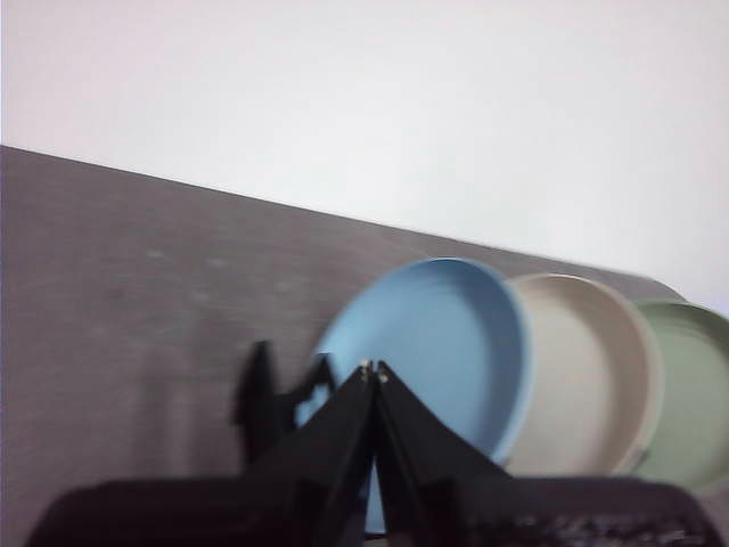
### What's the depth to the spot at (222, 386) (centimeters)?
44.4 centimeters.

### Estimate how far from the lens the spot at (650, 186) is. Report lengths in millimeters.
968 millimeters.

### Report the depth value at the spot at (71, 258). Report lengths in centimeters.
51.3 centimeters.

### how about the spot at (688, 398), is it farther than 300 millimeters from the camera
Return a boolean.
True

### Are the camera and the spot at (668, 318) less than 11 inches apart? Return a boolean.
False

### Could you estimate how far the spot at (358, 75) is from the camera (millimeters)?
723 millimeters.

